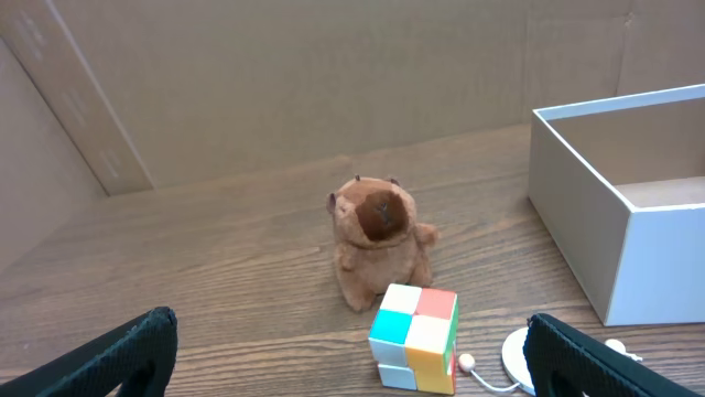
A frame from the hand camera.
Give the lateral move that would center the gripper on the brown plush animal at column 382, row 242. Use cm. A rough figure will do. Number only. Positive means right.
2
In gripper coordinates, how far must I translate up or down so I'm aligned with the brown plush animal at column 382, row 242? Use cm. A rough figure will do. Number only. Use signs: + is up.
-8
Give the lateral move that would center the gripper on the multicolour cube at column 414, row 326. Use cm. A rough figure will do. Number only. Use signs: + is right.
4
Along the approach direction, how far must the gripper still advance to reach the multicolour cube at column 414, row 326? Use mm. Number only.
100
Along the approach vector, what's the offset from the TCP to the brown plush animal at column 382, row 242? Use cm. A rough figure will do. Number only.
16
